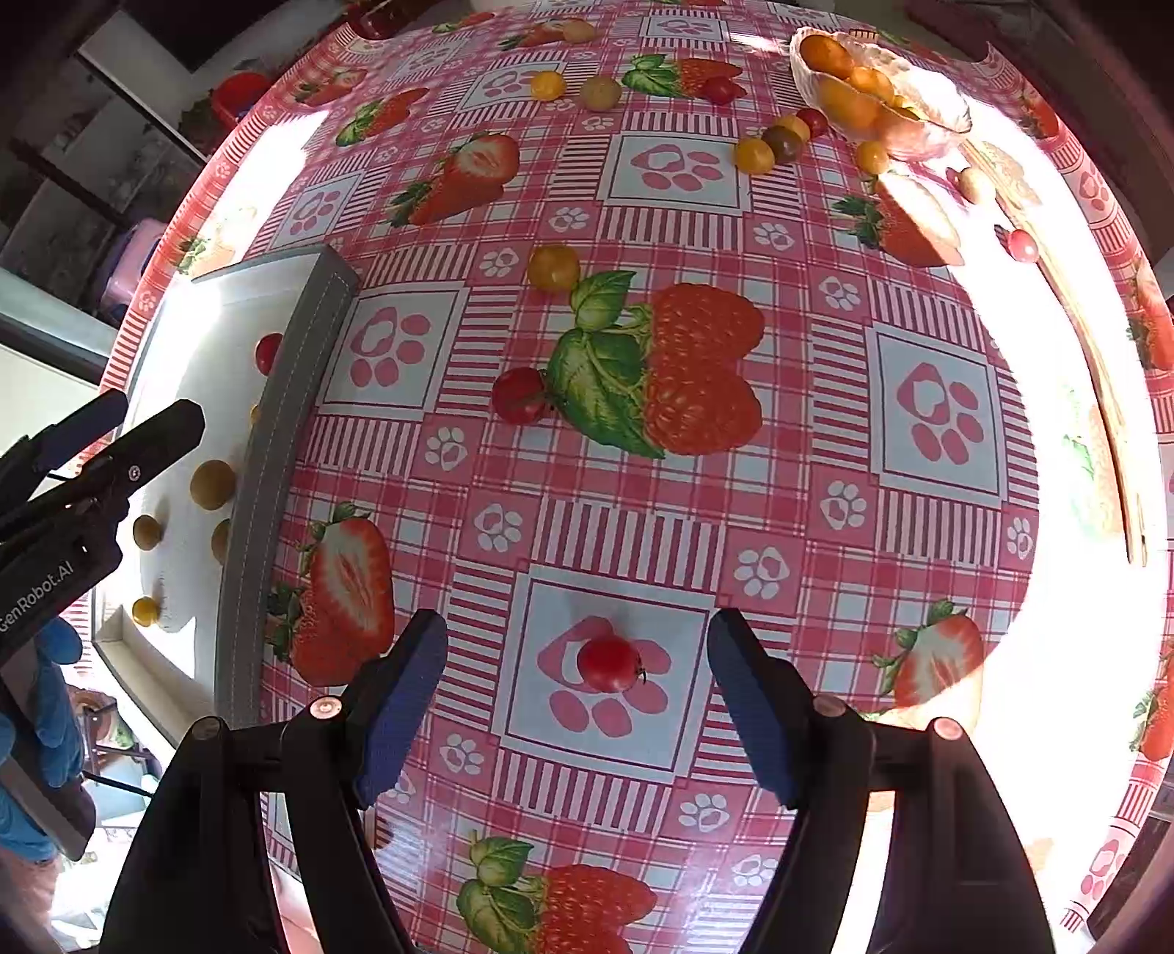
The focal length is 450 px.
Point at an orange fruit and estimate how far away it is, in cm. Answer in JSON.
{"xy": [752, 153], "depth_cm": 16.2}
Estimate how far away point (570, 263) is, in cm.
16.7
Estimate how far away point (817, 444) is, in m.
0.150
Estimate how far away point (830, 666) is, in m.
0.136
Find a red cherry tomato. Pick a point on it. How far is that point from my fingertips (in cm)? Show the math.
Where the fingertips would meet: at (579, 625), depth: about 12.9 cm
Red cherry tomato: at (609, 660), depth: about 13.9 cm
Ahead = object depth - fingertip depth = 13.9 - 12.9 = 1.0 cm
Right of the fingertips: about 1.0 cm
Down from the fingertips: about 1.5 cm
Distance = sqrt(ahead^2 + right^2 + down^2) = sqrt(1.0^2 + 1.0^2 + 1.5^2) = 2.1 cm
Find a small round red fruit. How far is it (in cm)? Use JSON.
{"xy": [266, 349], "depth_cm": 19.0}
